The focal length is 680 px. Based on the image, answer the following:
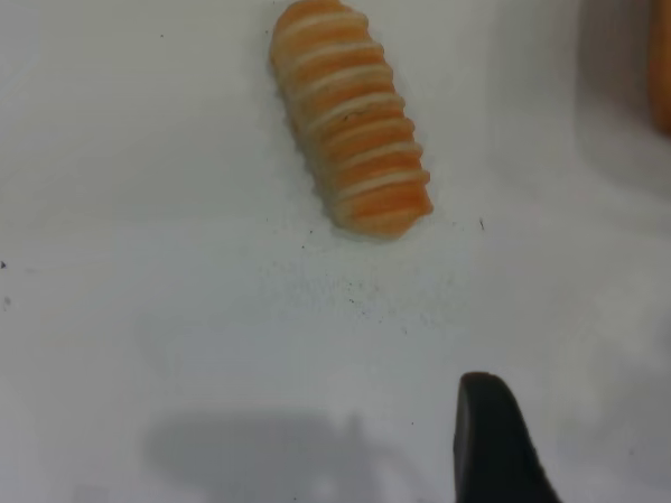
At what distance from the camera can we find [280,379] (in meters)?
0.38

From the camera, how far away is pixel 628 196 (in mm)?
430

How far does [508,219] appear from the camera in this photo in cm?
41.8

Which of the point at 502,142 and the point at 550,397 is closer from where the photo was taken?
the point at 550,397

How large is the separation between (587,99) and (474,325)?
0.17 m

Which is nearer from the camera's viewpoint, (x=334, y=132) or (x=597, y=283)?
(x=334, y=132)

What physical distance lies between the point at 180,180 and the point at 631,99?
0.950ft

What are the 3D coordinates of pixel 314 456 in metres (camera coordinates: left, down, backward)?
(0.011, 0.111, -0.369)

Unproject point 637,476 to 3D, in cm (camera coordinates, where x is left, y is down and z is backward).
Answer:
(-17.0, 12.7, -38.7)

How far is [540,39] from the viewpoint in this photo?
452mm

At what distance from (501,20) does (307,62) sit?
5.73 inches

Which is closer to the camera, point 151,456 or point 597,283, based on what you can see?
point 151,456

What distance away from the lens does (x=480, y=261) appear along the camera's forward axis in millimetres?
409

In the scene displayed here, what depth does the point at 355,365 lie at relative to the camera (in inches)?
15.11

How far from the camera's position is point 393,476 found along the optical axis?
1.217ft

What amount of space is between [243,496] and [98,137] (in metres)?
0.22

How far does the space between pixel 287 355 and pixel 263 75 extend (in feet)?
0.57

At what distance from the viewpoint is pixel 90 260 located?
0.38m

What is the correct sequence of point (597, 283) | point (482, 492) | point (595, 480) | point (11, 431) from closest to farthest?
point (482, 492)
point (11, 431)
point (595, 480)
point (597, 283)

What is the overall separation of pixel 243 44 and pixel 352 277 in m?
0.16

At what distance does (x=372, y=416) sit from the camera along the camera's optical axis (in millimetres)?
378

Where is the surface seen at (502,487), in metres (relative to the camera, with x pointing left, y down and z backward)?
(-0.021, 0.030, -0.087)

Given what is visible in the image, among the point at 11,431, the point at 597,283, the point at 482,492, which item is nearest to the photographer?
the point at 482,492
